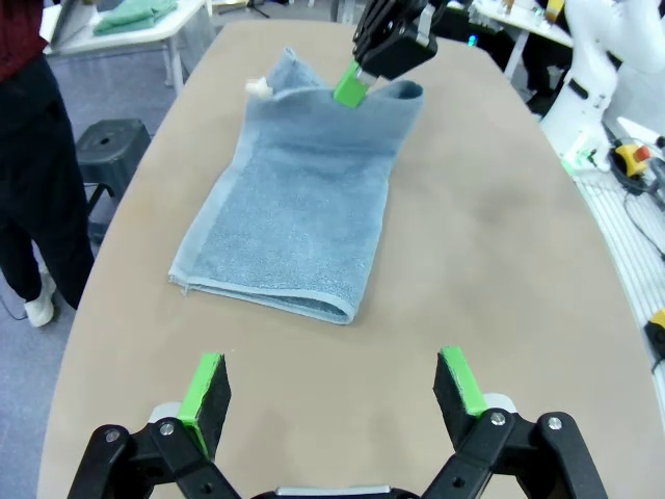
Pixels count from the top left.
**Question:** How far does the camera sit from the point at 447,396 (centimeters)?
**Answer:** Roughly 11.9 cm

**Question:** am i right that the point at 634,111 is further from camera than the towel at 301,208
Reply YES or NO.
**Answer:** YES

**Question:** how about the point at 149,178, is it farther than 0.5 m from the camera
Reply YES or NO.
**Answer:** NO

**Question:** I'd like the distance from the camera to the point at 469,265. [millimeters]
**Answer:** Roughly 362 mm

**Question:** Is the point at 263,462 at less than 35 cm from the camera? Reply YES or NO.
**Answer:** YES

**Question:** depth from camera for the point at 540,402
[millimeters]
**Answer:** Roughly 280 mm

